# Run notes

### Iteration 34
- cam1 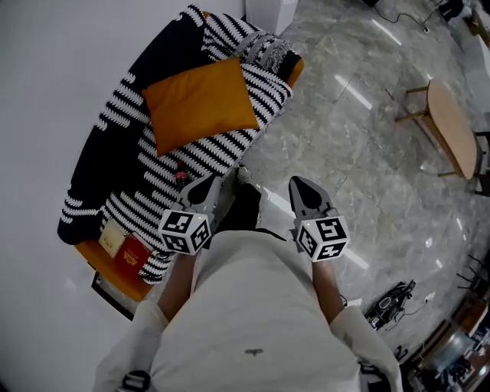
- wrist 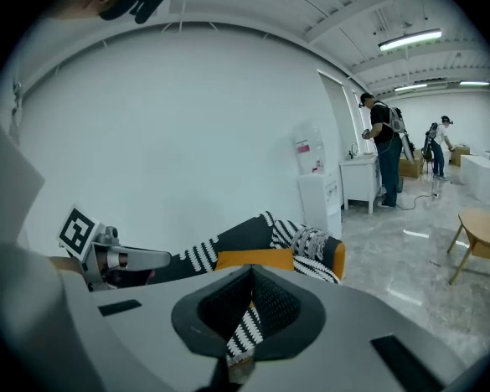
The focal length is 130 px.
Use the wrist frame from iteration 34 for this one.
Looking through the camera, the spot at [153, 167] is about 30.1 inches away.

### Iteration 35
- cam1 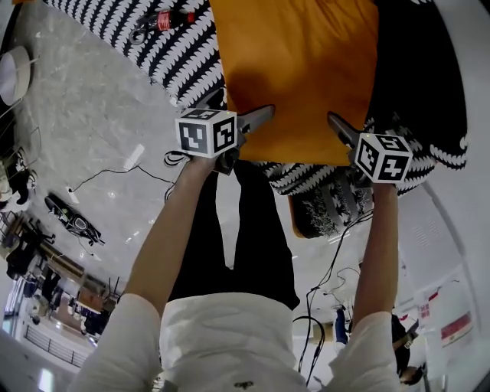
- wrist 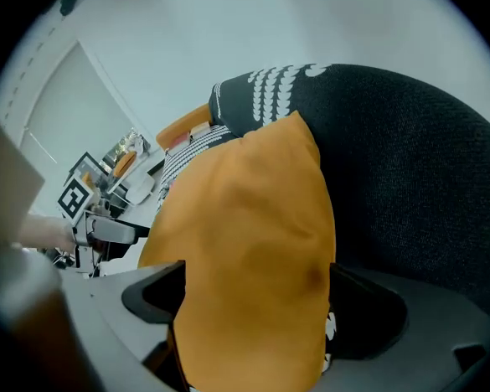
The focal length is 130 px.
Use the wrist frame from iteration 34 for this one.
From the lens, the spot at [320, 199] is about 42.0 inches away.
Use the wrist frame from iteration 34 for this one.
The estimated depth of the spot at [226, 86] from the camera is 36.1 inches.
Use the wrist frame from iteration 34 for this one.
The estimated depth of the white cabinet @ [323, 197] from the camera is 40.4 inches.
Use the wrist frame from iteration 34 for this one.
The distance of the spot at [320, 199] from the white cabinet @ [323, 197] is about 1.9 inches.
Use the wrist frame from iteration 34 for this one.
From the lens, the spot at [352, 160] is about 59.0 inches away.
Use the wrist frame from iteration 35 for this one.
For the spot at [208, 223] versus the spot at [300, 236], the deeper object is the spot at [208, 223].
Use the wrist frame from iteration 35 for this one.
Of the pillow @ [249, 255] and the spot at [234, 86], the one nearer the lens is the pillow @ [249, 255].
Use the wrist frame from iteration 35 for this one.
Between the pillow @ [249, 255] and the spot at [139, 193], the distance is 75.3 inches.
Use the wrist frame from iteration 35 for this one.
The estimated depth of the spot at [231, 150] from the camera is 9.5 inches.
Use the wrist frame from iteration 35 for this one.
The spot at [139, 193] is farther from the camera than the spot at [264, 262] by 51.2 inches.
